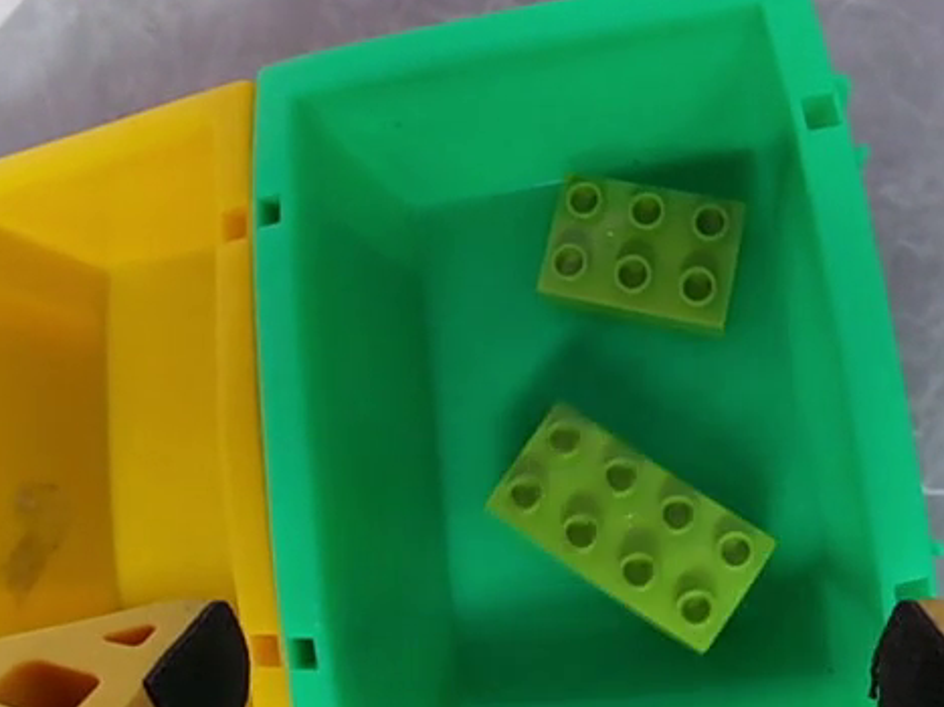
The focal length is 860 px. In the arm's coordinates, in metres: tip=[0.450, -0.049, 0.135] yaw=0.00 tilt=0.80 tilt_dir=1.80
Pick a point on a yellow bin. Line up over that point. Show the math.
Yellow bin: at (89, 322)
Where the gripper would land: (662, 572)
Offset right in the picture ≈ -0.187 m
Offset up in the picture ≈ 0.066 m
Picture right, in the arm's axes = (cos(yaw), sin(yaw)) = (cos(0.00), sin(0.00)) = (1.000, 0.000)
Picture up, in the arm's axes = (-sin(yaw), cos(yaw)) = (0.000, 1.000)
Move = offset right × picture right + offset up × picture up = -0.187 × (1.000, 0.000) + 0.066 × (0.000, 1.000) = (-0.187, 0.066) m
New position = tip + move = (0.450, -0.049) + (-0.187, 0.066) = (0.263, 0.017) m
Length of the move = √((-0.187)² + 0.066²) = 0.198 m
Lined up before moving (within 0.02 m)? 0.198 ≥ 0.02, so no
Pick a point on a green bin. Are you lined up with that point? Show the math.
Green bin: at (534, 21)
Where the gripper would land: (662, 572)
Offset right in the picture ≈ -0.017 m
Offset up in the picture ≈ 0.111 m
Picture right, in the arm's axes = (cos(yaw), sin(yaw)) = (cos(0.00), sin(0.00)) = (1.000, 0.000)
Picture up, in the arm's axes = (-sin(yaw), cos(yaw)) = (0.000, 1.000)
Move = offset right × picture right + offset up × picture up = -0.017 × (1.000, 0.000) + 0.111 × (0.000, 1.000) = (-0.017, 0.111) m
New position = tip + move = (0.450, -0.049) + (-0.017, 0.111) = (0.433, 0.062) m
Length of the move = √((-0.017)² + 0.111²) = 0.112 m
Lined up (within 0.02 m)? 0.112 ≥ 0.02, so no
